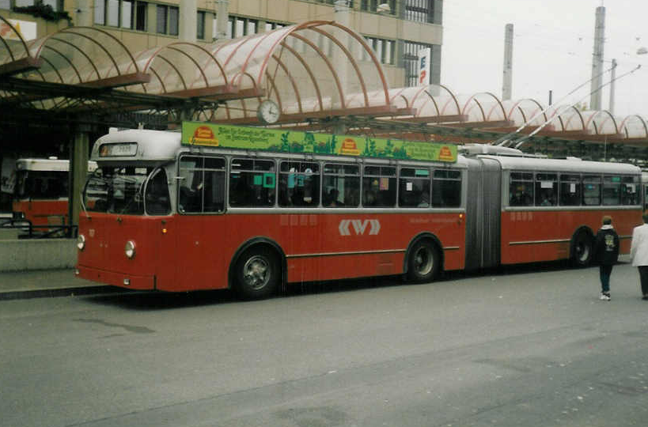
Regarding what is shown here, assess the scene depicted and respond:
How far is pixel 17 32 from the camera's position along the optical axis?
13439 mm

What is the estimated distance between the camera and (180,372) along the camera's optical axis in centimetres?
734

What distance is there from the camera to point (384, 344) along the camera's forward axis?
8.91m

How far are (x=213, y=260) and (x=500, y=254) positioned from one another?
7977 mm

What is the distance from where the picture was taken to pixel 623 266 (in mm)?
20625

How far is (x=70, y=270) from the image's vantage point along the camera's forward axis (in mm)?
15149

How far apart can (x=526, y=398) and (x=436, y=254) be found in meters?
9.80

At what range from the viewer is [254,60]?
16.6 meters

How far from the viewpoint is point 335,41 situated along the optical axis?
17729 mm

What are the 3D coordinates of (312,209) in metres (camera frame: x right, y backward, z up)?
(-0.20, -13.66, 0.06)

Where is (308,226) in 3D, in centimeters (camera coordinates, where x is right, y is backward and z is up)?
(-28, -1357, -23)

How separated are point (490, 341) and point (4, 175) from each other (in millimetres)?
23503

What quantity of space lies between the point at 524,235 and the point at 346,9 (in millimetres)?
9698

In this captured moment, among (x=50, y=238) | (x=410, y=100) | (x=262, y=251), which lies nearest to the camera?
(x=262, y=251)

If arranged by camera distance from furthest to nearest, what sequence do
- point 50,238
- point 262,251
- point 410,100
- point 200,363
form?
point 410,100, point 50,238, point 262,251, point 200,363

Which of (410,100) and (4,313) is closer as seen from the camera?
(4,313)

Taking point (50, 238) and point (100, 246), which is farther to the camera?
point (50, 238)

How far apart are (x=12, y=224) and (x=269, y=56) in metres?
6.24

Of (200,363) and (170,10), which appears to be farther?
(170,10)

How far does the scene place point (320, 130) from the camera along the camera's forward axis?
71.9ft

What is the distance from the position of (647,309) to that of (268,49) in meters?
9.05

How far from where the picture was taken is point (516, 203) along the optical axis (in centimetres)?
1788

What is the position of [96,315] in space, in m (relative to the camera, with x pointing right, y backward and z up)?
(-3.18, -10.81, -1.42)
